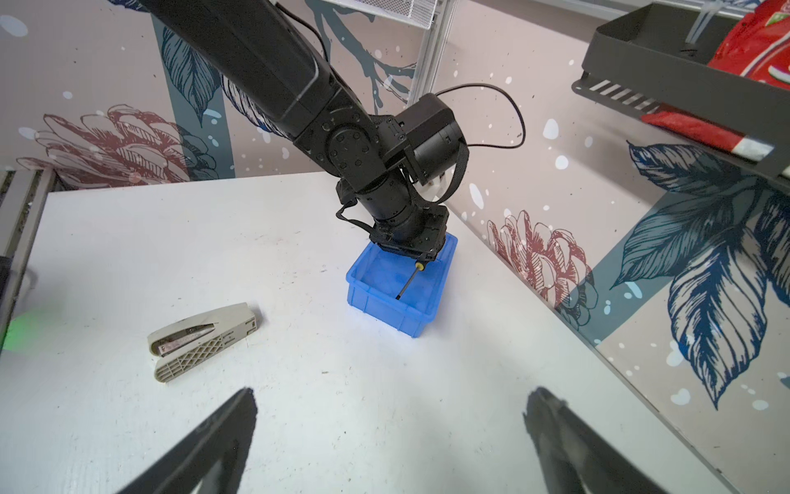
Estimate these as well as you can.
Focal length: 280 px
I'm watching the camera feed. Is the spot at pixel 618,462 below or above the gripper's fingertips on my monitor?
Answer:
The spot at pixel 618,462 appears below the gripper's fingertips in the camera image.
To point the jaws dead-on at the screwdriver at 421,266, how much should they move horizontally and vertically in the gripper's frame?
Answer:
Go 1.5 inches right and 4.6 inches down.
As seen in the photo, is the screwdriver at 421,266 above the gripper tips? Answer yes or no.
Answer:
Yes.
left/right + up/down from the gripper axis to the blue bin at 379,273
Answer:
The gripper should go 1.0 inches left and 6.5 inches down.
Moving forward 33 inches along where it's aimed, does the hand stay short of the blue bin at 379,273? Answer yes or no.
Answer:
No
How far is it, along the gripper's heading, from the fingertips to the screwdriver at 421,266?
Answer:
About 11.1 inches.
